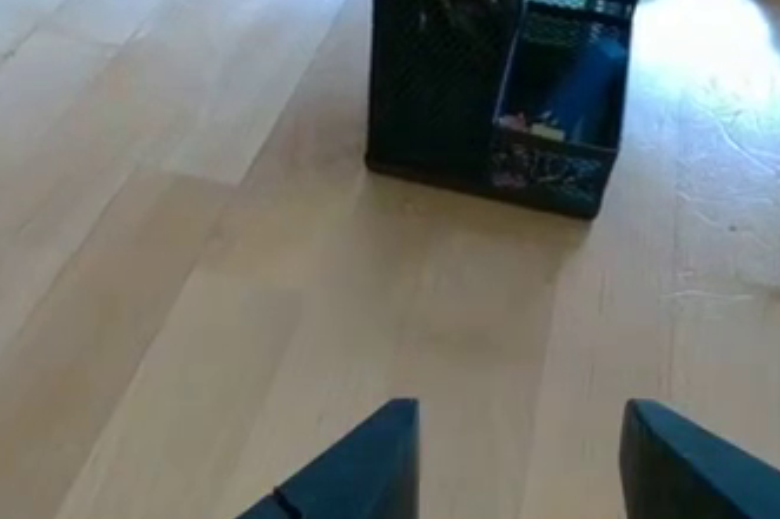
Determine the axial distance between the fingertips and the organizer at (498, 74).
about 7.7 inches
Seen from my wrist camera, is the organizer at (498, 74) above or below my line, and how far?
up by 1.5 inches
